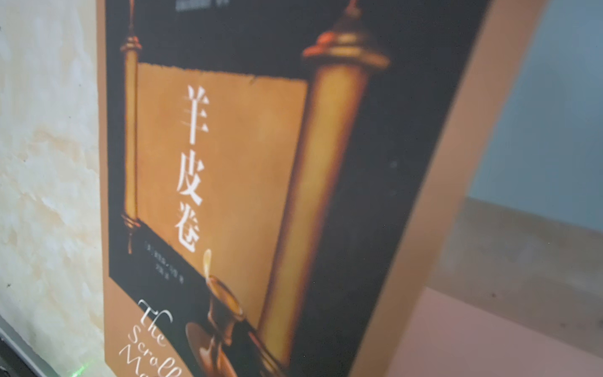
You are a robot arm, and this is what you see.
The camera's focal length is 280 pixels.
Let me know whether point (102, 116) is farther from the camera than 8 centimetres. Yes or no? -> yes
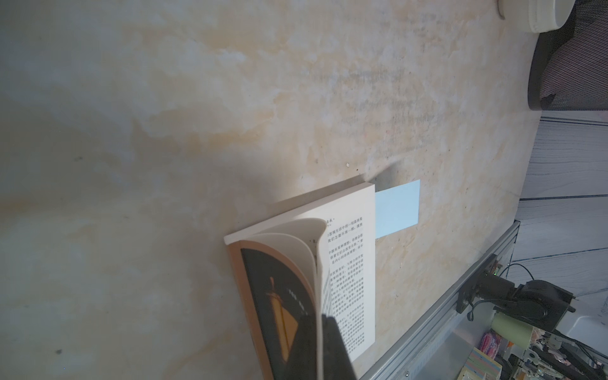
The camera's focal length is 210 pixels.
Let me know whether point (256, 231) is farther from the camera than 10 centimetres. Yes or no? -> yes
